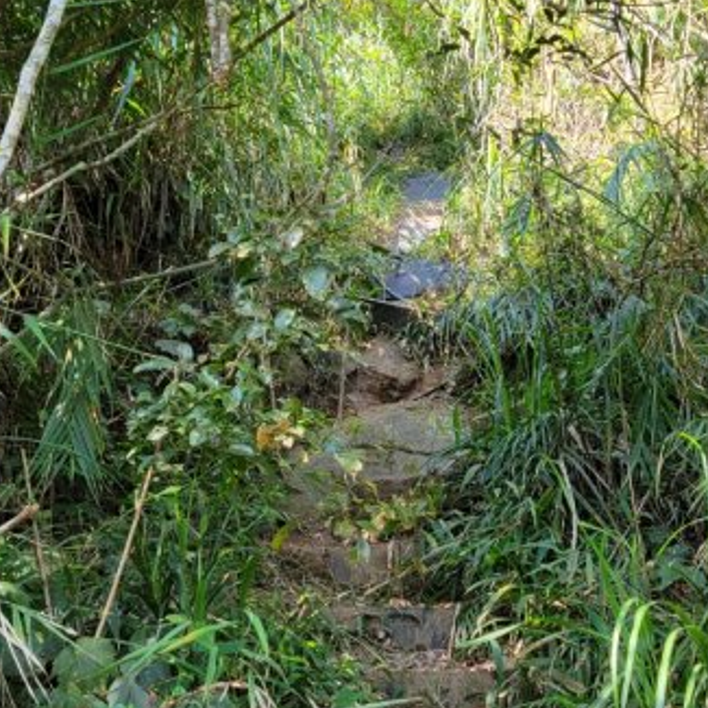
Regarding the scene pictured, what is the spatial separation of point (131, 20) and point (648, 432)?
1988 millimetres

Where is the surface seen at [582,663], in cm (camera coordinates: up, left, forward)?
(-83, -62, 315)

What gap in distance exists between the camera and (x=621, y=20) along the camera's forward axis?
341 cm

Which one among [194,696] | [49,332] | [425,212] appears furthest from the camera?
[425,212]

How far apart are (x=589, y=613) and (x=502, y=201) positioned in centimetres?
266

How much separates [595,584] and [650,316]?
37.9 inches

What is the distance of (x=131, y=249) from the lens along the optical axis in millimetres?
4156

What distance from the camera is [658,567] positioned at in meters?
3.33

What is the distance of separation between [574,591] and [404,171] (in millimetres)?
3753

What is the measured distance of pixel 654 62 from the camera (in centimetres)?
591

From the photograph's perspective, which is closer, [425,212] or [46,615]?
[46,615]

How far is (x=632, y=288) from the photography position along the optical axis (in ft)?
13.1

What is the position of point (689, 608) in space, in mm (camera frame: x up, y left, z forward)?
(-683, -900, 3126)

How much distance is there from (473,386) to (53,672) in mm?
2880

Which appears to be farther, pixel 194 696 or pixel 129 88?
pixel 129 88

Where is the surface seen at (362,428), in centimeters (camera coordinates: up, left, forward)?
(-30, -4, 483)

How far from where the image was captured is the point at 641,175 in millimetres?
4726

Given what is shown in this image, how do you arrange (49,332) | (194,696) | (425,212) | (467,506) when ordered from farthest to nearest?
1. (425,212)
2. (467,506)
3. (49,332)
4. (194,696)

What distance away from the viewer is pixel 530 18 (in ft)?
17.2

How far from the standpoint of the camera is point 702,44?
5.29 m

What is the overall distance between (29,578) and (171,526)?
458 millimetres

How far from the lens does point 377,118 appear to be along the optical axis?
7.22m
